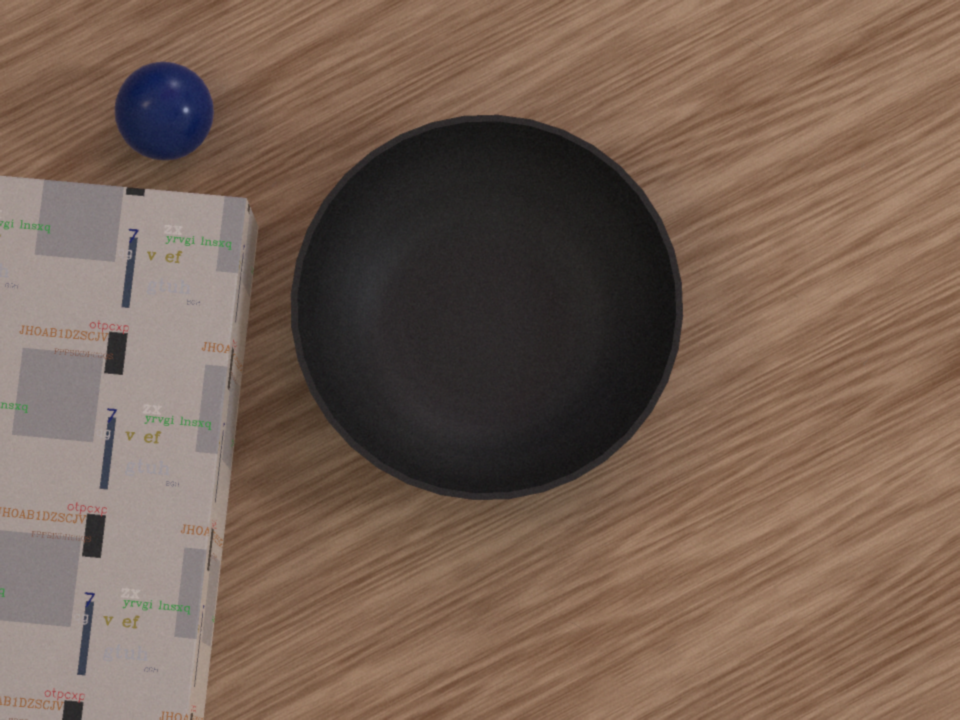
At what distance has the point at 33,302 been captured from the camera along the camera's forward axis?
3.629 ft

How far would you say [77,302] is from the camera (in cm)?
110.6

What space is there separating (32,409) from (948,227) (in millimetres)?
415

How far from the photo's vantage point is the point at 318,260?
1.133 metres

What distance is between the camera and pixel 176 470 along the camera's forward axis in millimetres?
1093

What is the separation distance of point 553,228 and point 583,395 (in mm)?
77

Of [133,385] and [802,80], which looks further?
[802,80]

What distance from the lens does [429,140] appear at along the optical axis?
3.731ft

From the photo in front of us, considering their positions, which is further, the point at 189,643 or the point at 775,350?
the point at 775,350

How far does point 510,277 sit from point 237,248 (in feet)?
0.423

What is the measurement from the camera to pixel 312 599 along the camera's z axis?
3.745 ft

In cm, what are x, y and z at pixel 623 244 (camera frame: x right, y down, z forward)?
(6.3, -5.1, 114.5)

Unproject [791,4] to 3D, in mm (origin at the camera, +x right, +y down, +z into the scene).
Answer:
(143, -163, 1186)

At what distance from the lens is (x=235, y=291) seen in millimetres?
1107

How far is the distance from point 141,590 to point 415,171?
22.2 centimetres

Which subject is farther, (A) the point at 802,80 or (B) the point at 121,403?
(A) the point at 802,80

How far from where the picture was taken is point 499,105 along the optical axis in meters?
1.179
